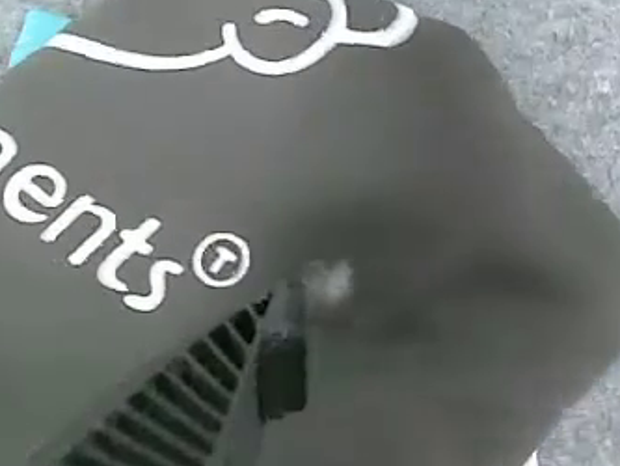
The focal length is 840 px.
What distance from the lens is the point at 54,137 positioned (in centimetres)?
20.9

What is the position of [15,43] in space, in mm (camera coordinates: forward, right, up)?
(257, -89, 57)

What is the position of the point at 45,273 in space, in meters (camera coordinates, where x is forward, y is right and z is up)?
(0.191, -0.058, -0.009)

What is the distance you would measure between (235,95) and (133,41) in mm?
30

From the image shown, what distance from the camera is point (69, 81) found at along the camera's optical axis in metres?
0.217

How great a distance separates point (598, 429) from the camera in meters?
0.272

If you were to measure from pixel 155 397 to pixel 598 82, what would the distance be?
24.3 centimetres

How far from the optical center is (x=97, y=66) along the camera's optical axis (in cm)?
21.6

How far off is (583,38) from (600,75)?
1.5 centimetres

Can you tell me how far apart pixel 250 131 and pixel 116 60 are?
0.129 feet

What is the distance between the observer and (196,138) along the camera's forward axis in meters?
0.209

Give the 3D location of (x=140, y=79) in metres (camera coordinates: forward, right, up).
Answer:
(0.213, -0.043, 0.039)

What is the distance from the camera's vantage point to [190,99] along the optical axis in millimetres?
212

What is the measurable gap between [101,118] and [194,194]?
0.032m

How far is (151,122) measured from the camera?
0.688ft

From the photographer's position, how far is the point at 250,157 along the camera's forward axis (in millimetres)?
209

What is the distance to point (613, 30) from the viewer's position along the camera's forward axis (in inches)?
12.05
